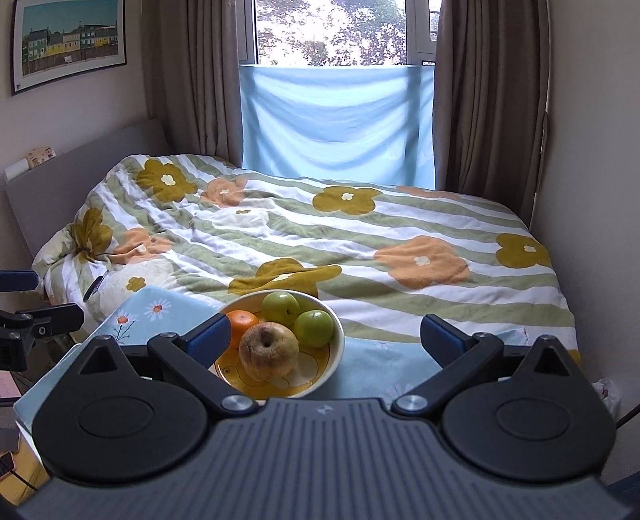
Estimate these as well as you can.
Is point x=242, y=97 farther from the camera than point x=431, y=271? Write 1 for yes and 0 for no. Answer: 1
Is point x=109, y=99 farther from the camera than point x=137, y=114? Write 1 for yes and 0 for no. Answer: 0
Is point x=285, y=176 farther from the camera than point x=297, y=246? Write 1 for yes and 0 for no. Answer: 1
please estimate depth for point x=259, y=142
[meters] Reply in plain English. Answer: Looks like 1.69 metres.
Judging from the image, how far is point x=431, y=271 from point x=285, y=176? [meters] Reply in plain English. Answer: I get 1.18 metres.
